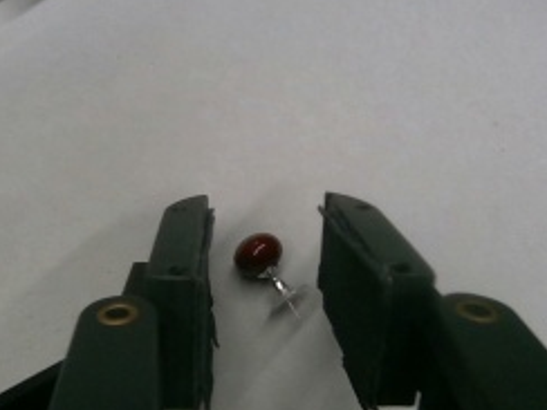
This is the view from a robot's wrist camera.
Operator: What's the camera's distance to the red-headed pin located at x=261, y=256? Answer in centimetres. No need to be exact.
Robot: roughly 11 cm
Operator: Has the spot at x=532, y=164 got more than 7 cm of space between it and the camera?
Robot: yes
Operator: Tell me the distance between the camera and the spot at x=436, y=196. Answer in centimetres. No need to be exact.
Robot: roughly 14 cm
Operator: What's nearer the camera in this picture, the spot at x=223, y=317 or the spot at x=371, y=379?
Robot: the spot at x=371, y=379
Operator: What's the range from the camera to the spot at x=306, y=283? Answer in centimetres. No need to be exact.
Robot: roughly 12 cm
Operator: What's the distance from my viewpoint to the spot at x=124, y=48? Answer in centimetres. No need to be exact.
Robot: roughly 14 cm
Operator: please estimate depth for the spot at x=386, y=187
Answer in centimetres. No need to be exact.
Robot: roughly 13 cm
